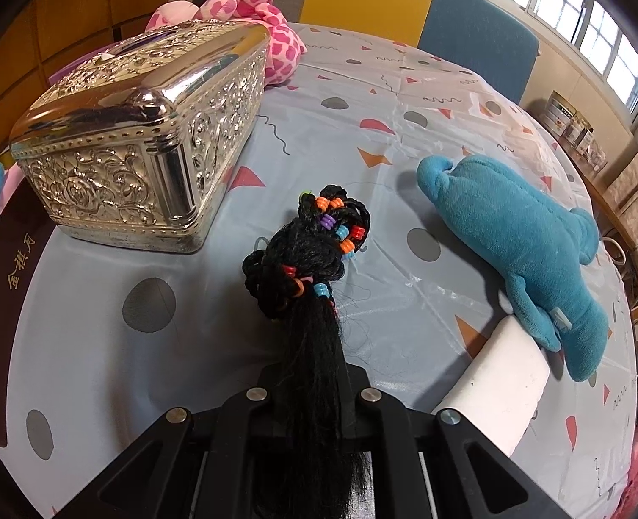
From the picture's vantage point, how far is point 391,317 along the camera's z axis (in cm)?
13.6

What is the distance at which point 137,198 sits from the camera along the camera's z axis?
3.54 inches

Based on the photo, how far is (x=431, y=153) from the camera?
23.2 cm

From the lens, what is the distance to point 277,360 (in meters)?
0.112

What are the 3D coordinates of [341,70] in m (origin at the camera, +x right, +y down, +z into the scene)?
(0.039, -0.311, 0.346)

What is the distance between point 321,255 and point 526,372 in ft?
0.473

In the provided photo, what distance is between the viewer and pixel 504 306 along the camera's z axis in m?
0.155

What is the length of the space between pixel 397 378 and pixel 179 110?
0.149 m

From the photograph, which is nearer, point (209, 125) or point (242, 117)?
point (209, 125)

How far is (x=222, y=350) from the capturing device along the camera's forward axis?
11.0 centimetres

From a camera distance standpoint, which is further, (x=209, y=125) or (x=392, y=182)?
(x=392, y=182)

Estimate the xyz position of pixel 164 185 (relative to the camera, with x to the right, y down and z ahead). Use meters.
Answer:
(-0.061, -0.030, 0.087)

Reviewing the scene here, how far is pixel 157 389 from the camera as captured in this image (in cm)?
9.2

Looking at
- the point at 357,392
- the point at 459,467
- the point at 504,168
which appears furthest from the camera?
the point at 504,168

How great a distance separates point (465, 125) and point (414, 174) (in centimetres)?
18.1

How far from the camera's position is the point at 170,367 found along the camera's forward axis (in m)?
0.100

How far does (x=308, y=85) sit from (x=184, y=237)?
27.3cm

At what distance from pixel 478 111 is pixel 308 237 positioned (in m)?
0.390

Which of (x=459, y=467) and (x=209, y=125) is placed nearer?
(x=459, y=467)

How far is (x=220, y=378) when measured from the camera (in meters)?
0.103

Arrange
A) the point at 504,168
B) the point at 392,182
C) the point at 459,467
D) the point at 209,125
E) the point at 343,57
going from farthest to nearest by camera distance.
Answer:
the point at 343,57 → the point at 392,182 → the point at 504,168 → the point at 209,125 → the point at 459,467

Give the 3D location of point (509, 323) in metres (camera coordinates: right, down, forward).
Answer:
(0.119, 0.038, 0.127)
